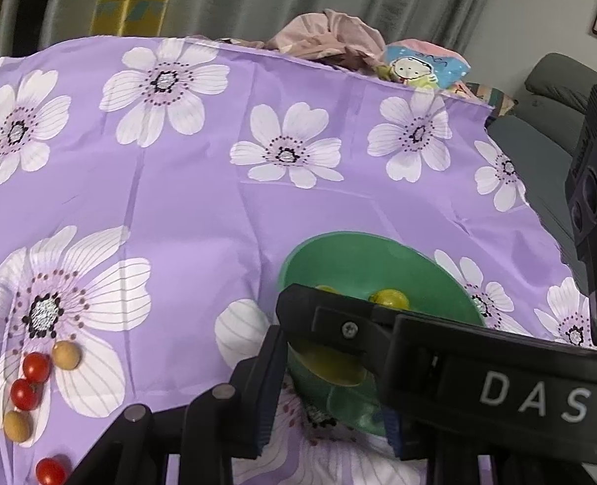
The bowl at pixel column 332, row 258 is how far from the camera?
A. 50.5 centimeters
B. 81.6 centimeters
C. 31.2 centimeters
C.
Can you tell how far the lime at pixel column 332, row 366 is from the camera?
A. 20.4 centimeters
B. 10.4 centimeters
B.
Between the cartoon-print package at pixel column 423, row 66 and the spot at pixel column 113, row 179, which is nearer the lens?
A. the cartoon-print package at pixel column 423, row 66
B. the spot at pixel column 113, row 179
B.
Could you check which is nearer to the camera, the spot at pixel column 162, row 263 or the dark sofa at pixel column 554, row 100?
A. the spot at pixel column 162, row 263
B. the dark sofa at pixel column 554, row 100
A.
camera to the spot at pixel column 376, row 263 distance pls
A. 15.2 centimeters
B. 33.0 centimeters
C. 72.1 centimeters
B.
